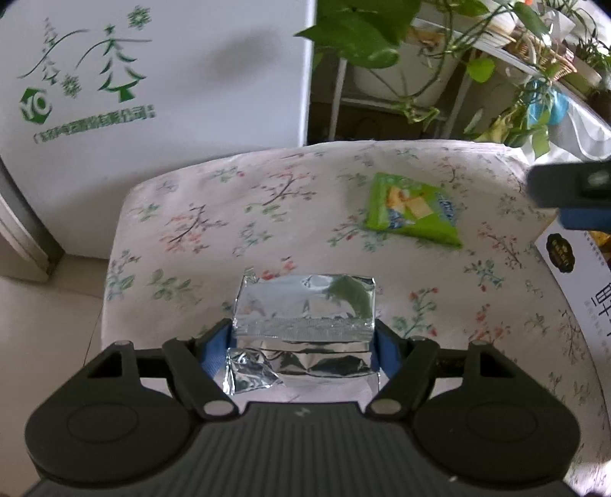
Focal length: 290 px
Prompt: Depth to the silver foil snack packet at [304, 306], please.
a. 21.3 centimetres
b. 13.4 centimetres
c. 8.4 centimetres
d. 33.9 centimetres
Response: b. 13.4 centimetres

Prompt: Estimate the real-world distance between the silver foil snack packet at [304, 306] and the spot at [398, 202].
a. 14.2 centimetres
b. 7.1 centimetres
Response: a. 14.2 centimetres

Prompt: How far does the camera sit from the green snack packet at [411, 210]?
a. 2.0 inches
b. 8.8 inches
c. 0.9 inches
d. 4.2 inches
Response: b. 8.8 inches

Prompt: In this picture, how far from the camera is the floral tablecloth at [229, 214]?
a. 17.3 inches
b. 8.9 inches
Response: b. 8.9 inches

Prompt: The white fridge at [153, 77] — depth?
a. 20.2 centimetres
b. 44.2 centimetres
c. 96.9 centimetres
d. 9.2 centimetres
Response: a. 20.2 centimetres

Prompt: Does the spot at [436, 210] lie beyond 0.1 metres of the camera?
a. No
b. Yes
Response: b. Yes

